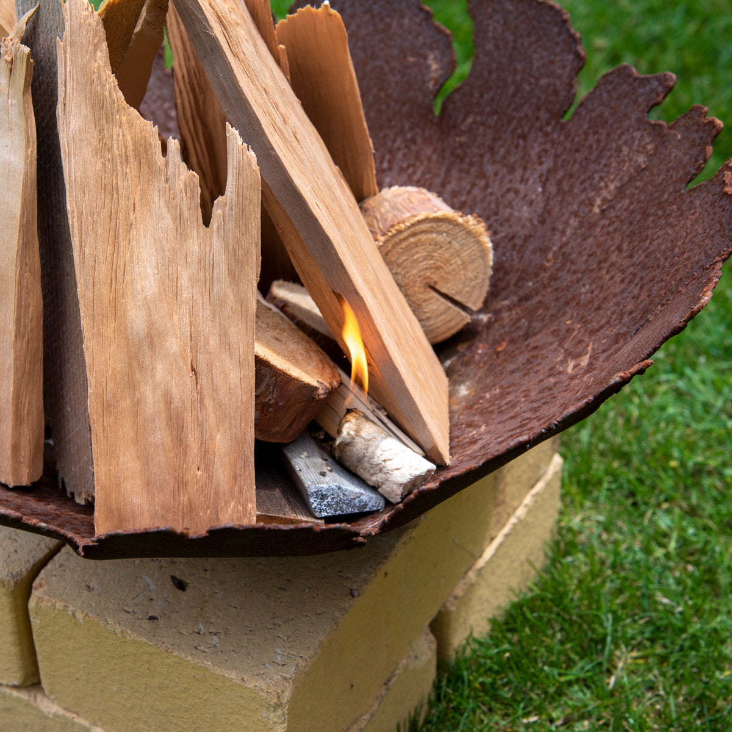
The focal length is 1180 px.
(1) Which of pixel (505, 562) and the pale wood plank located at (329, 91) is the camera farther from?
Options: pixel (505, 562) | the pale wood plank located at (329, 91)
Solution: pixel (505, 562)
(2) What depth does the camera see pixel (679, 140) at?
Options: 991 millimetres | 516 millimetres | 1904 millimetres
Solution: 991 millimetres
(3) Range to the concrete block located at (502, 566)?
Options: 1187 millimetres | 2058 millimetres
Solution: 1187 millimetres
